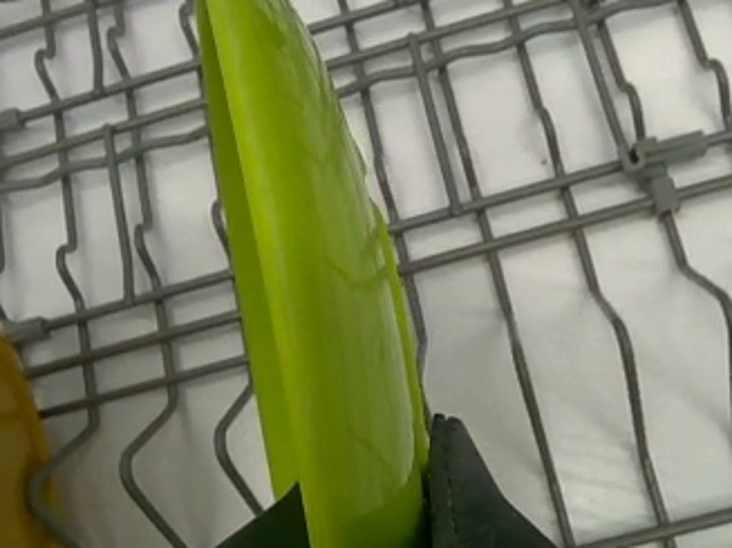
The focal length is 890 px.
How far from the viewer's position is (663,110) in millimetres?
293

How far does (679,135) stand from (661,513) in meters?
0.12

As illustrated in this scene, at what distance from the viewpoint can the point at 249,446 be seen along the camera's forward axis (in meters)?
0.29

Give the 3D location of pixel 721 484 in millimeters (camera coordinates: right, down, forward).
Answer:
(106, 62, 251)

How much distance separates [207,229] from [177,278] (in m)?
0.02

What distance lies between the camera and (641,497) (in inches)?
10.07

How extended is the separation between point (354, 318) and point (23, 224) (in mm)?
271

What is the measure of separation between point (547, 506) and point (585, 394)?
0.04m

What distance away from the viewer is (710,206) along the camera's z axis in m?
0.28

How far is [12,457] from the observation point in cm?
25.0

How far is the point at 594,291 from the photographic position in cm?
27.8

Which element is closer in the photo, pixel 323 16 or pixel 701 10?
pixel 701 10

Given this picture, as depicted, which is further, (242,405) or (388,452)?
(242,405)

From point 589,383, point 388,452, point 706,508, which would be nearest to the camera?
point 388,452

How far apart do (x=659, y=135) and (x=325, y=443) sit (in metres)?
0.23

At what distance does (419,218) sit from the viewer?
297mm

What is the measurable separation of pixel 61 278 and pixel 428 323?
130 millimetres

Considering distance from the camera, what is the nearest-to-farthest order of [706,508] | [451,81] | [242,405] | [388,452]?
[388,452], [706,508], [242,405], [451,81]

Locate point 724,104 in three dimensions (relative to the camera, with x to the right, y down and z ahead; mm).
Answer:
(117, -56, 283)

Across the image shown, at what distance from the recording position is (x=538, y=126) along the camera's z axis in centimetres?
30.1

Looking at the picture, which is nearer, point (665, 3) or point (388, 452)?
point (388, 452)

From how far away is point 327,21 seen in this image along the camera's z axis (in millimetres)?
328

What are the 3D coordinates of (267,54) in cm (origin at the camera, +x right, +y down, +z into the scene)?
(-1.0, -2.3, 9.7)
